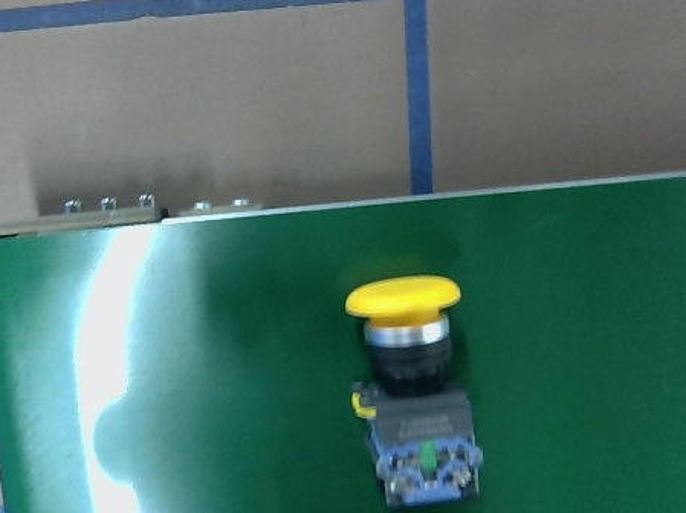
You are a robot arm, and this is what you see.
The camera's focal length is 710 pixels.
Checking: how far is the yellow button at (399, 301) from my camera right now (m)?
0.259
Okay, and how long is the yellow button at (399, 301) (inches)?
1.7
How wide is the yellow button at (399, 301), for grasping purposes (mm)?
18
